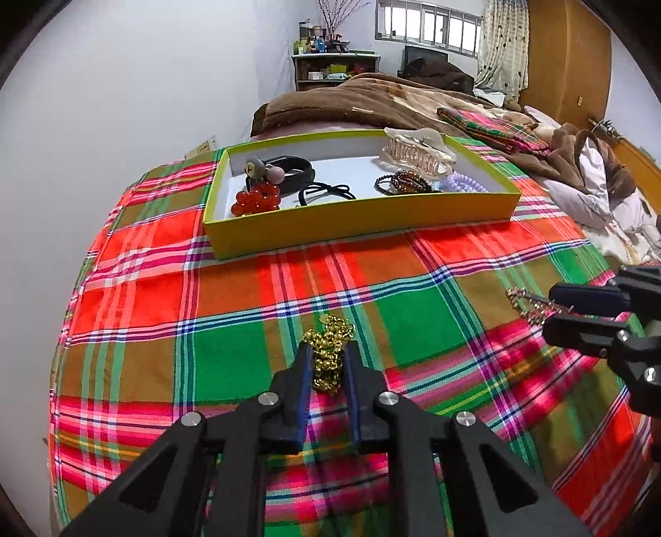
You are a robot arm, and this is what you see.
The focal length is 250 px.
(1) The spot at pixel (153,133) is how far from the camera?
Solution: 65.7 cm
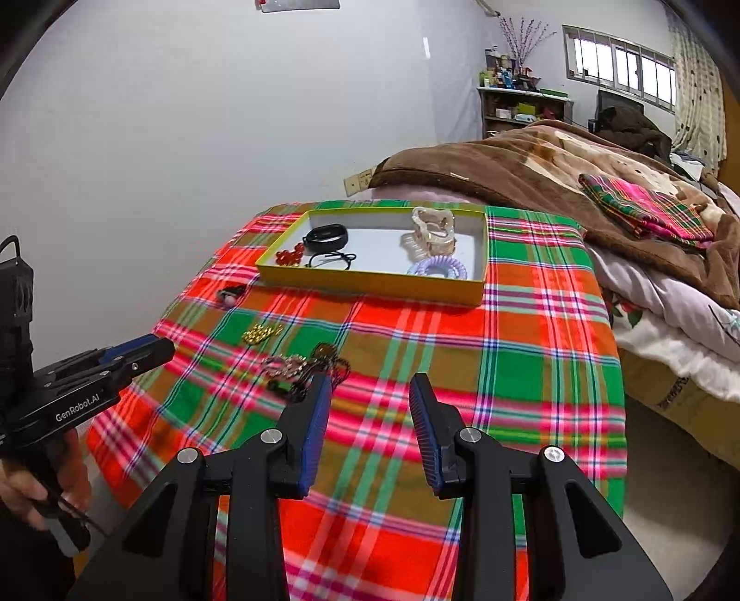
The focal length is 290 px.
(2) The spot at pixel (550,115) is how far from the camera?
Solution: 143.3 cm
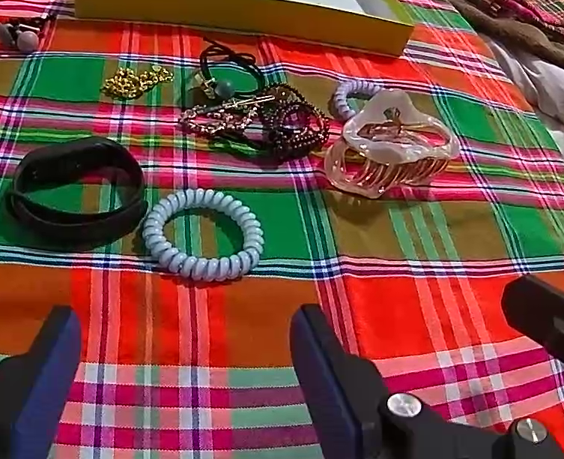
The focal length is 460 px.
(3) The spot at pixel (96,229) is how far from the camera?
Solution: 18.9 cm
